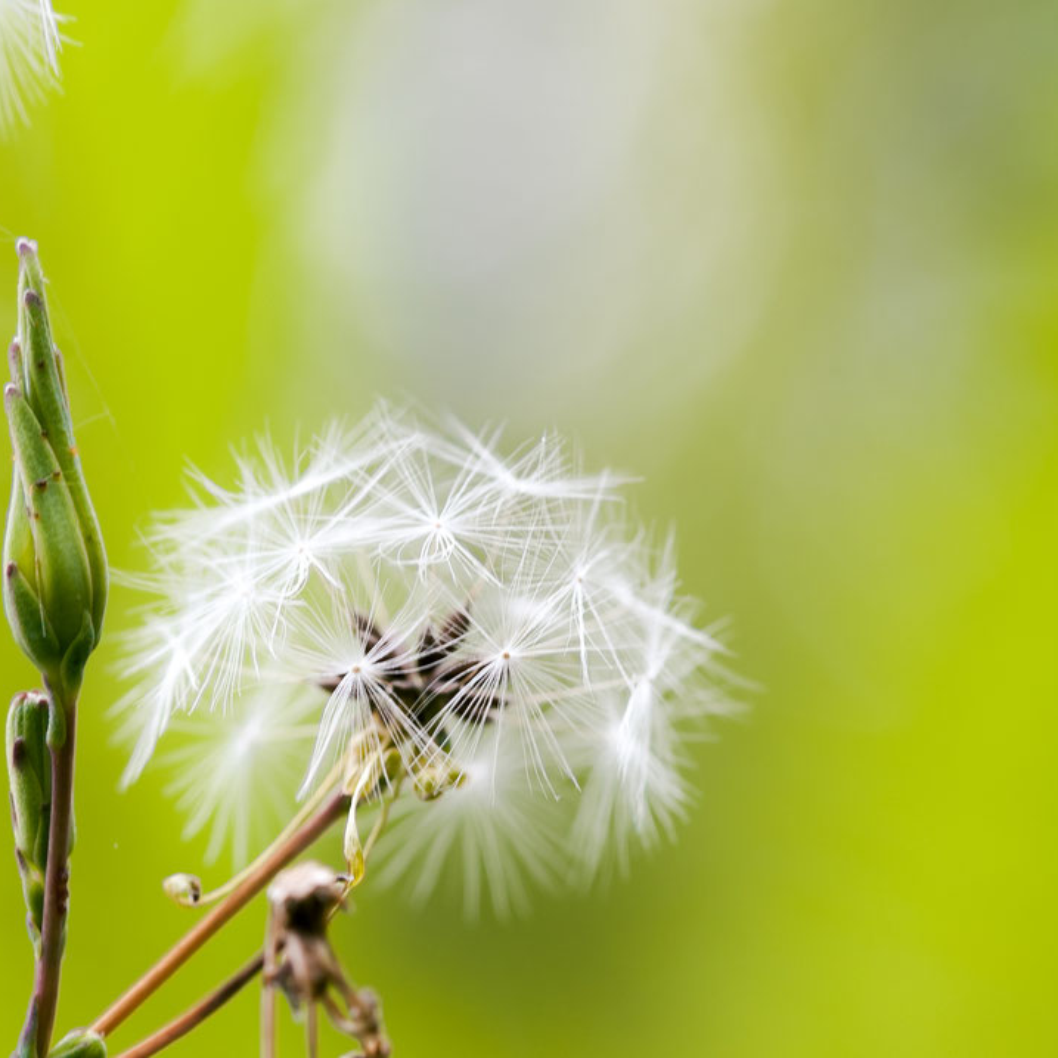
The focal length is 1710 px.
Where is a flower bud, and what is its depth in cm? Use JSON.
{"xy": [47, 500], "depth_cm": 4.3}
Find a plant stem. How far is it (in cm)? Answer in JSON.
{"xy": [53, 894], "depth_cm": 4.5}
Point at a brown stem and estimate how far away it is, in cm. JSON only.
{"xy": [222, 912], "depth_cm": 4.6}
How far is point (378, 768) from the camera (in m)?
0.053
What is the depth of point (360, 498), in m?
0.065
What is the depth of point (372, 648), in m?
0.057
